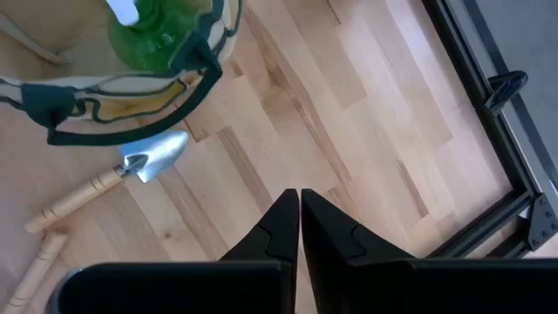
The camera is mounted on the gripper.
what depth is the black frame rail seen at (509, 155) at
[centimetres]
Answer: about 39.6 centimetres
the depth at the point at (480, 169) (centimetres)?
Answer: about 40.2 centimetres
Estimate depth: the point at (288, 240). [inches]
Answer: about 2.6 inches
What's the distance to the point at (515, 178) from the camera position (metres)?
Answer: about 0.404 metres
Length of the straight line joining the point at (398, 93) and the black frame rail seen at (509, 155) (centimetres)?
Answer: about 18.5 centimetres
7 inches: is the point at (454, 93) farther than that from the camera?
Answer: yes
